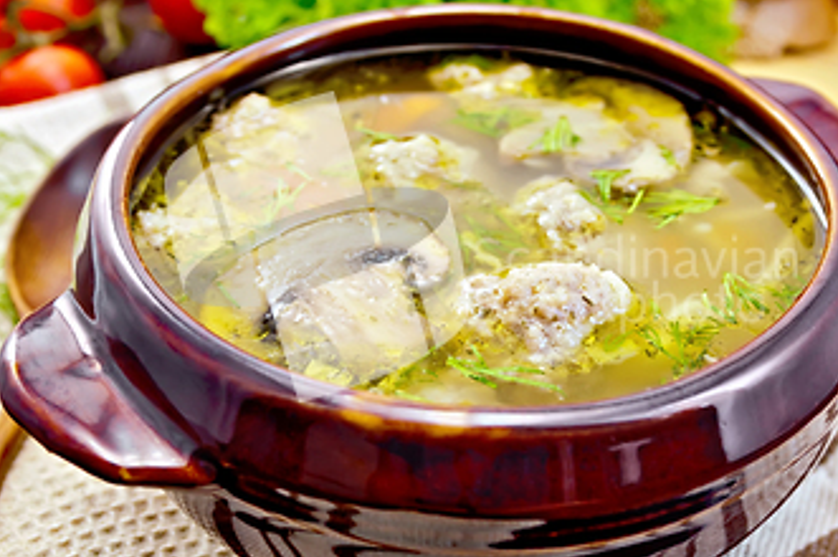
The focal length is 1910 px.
[request] Camera-to-bowl handle at (x=821, y=122) range? Give it in cm. Format: JSON
[reply] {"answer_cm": 40.0}
[request] What's the distance to pixel (x=127, y=350) from the camera position? Give it in cm. Format: JSON
[reply] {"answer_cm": 32.6}
[request] What distance is the meatball at (x=419, y=160) from the camera at? Give it in cm. Format: JSON
[reply] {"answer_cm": 38.3}
[request] distance camera pixel (x=16, y=165)
Give it in cm. Format: JSON
[reply] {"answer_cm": 48.5}
[request] Let me know the depth of pixel (x=249, y=413). Give it in cm. Format: JSON
[reply] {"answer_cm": 31.1}
[request] How far into the scene is pixel (x=684, y=216), counting from the camera? Give it in cm. Format: JSON
[reply] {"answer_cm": 37.4}
